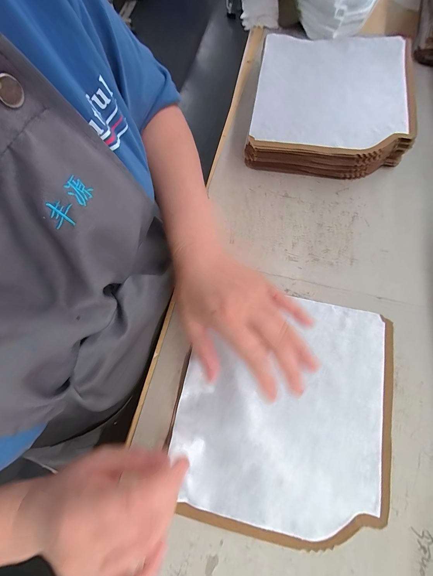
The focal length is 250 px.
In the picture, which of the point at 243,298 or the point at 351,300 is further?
the point at 351,300

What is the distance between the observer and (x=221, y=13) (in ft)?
5.251

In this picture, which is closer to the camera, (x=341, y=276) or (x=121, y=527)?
(x=121, y=527)

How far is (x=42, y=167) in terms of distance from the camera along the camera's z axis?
0.154 meters

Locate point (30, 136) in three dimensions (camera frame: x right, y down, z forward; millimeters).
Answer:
(-112, -91, 150)

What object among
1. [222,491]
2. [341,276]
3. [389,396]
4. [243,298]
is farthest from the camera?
[341,276]

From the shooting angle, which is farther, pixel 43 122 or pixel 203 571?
pixel 203 571

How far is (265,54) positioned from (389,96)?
20.2cm

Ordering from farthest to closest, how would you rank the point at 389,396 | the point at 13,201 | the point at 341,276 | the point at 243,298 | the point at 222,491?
the point at 341,276, the point at 389,396, the point at 222,491, the point at 243,298, the point at 13,201

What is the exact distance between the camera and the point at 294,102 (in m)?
0.363

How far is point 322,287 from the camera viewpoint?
30.9cm

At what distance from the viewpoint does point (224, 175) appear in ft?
1.213

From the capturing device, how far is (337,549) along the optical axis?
0.226m

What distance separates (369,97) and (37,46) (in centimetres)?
42.1

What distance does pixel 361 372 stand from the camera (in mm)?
276

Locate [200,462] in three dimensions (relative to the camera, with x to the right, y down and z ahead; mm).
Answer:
(-16, 173, 249)

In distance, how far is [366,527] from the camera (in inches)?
9.08

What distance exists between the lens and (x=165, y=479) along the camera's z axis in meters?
0.181

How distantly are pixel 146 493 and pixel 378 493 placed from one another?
22.1 cm

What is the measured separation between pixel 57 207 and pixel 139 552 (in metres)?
0.239

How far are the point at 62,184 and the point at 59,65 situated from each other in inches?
3.02

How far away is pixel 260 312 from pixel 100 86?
21.6cm

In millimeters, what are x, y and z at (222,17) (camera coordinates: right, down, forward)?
(36, -1739, 1606)
